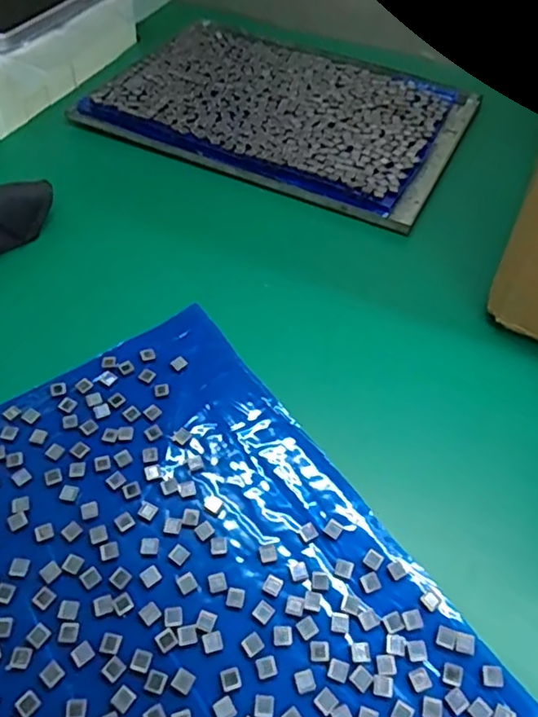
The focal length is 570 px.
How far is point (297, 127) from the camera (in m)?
0.400
